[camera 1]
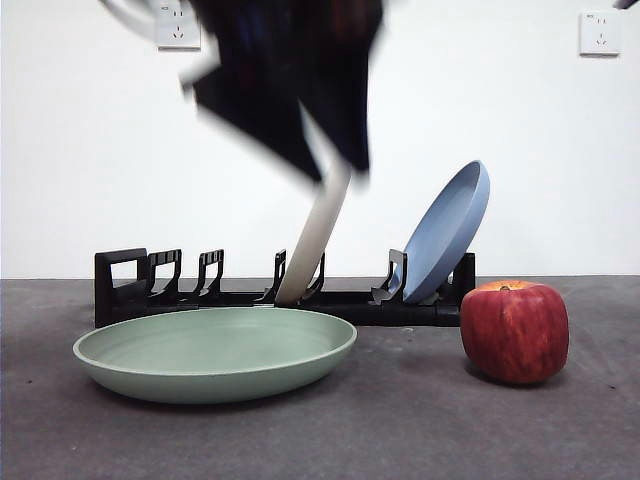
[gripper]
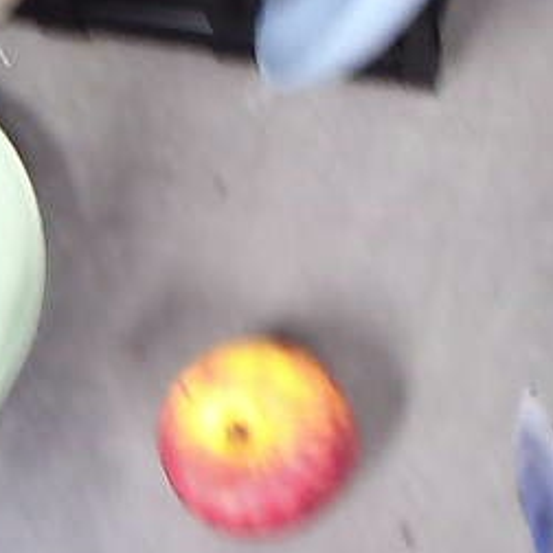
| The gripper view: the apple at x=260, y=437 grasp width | 6.8cm. |
